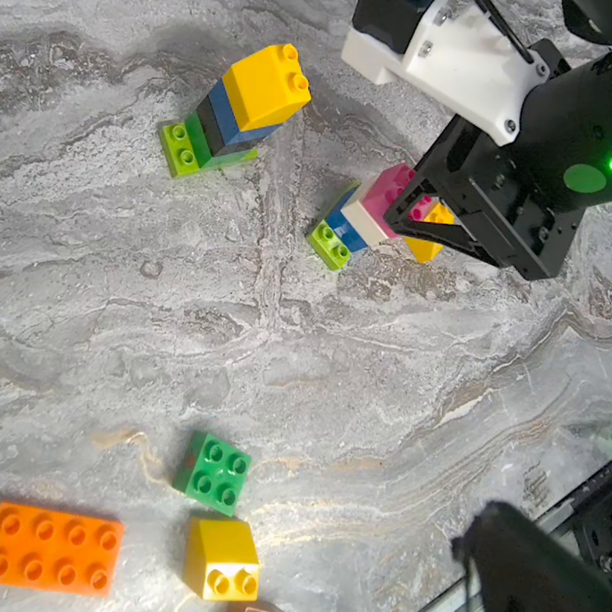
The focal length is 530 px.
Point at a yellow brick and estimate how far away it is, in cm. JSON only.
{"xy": [219, 553], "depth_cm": 27.5}
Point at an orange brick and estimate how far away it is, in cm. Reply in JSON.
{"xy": [57, 550], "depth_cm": 25.4}
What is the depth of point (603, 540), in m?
0.426
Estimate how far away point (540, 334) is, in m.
0.463
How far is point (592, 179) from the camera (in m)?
0.233
